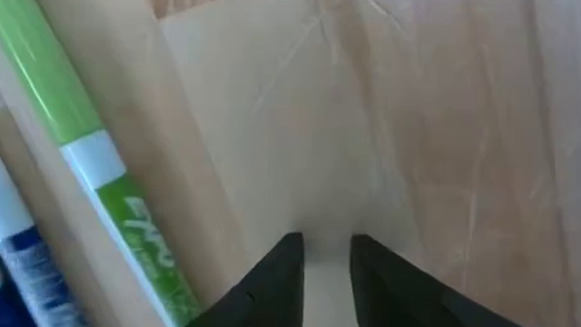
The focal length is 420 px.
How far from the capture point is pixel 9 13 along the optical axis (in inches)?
3.46

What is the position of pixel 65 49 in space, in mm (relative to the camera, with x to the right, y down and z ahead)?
(-52, -26, 96)

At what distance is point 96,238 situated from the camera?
0.358 feet

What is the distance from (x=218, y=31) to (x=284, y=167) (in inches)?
1.36

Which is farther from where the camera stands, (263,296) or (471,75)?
(471,75)

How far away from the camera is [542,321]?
0.111m

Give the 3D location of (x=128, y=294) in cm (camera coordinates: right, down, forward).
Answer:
(-4.5, 3.6, 11.3)

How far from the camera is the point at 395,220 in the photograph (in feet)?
0.343

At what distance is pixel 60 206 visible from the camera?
0.351ft

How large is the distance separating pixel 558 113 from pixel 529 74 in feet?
0.038

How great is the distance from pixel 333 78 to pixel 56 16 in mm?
64

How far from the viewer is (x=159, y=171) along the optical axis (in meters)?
0.103

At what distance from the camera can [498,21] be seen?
0.299 feet

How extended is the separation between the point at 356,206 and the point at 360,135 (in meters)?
0.018

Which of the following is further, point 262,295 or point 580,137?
point 580,137

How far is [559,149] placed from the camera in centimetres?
9.8

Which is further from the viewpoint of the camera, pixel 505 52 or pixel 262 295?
pixel 505 52

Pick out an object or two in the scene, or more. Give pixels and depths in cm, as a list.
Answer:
- green-and-white marker [79, 135]: 9.2 cm
